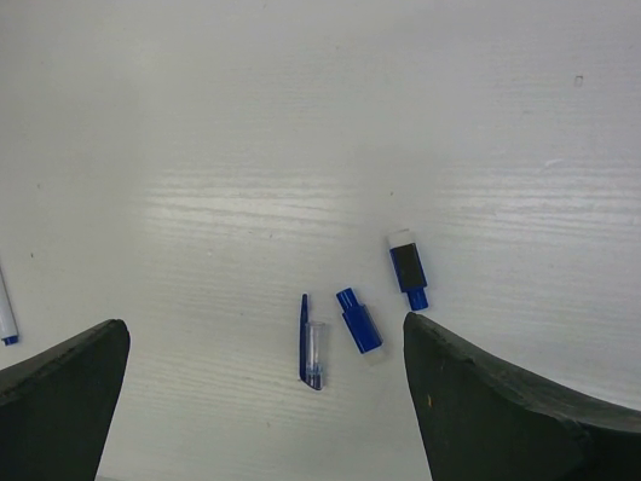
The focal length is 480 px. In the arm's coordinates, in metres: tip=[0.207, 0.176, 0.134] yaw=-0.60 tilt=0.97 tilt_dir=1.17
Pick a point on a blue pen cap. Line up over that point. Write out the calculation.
Blue pen cap: pixel (357, 318)
Spot straight below the gripper: (329, 317)
Error right in the image ≈ 0.016 m
Error up in the image ≈ 0.000 m
Image right, in the arm's axes = (cos(yaw), sin(yaw)) = (cos(-0.60), sin(-0.60)) = (0.825, -0.565)
Image up, in the arm's axes = (-sin(yaw), cos(yaw)) = (0.565, 0.825)
Move = error right × image right + error up × image up = 0.016 × (0.825, -0.565) + 0.000 × (0.565, 0.825) = (0.013, -0.009) m
Goal = tip + move = (0.207, 0.176) + (0.013, -0.009) = (0.220, 0.167) m
Length of the move = √(0.013² + (-0.009)²) = 0.016 m
Lined up before the move (within 0.02 m)? 0.016 < 0.02, so yes
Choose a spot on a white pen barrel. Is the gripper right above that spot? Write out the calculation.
White pen barrel: pixel (7, 330)
Spot straight below the gripper: (329, 317)
Error right in the image ≈ -0.210 m
Error up in the image ≈ -0.008 m
Image right, in the arm's axes = (cos(yaw), sin(yaw)) = (cos(-0.60), sin(-0.60)) = (0.825, -0.565)
Image up, in the arm's axes = (-sin(yaw), cos(yaw)) = (0.565, 0.825)
Move = error right × image right + error up × image up = -0.210 × (0.825, -0.565) + (-0.008) × (0.565, 0.825) = (-0.178, 0.112) m
Goal = tip + move = (0.207, 0.176) + (-0.178, 0.112) = (0.029, 0.288) m
Length of the move = √((-0.178)² + 0.112²) = 0.210 m
Lined up (within 0.02 m)? 0.210 ≥ 0.02, so no
